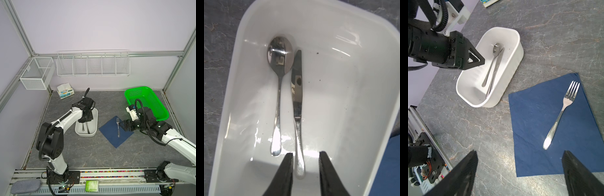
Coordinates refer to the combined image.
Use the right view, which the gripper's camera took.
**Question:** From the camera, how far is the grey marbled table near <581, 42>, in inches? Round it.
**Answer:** approximately 11 inches

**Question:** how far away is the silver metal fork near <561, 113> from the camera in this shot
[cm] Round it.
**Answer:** approximately 25 centimeters

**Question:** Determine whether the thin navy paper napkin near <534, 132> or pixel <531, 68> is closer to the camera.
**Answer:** the thin navy paper napkin near <534, 132>

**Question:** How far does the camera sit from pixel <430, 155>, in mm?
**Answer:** approximately 440 millimeters

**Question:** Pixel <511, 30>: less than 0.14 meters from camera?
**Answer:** no

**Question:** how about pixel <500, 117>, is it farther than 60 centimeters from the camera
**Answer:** no

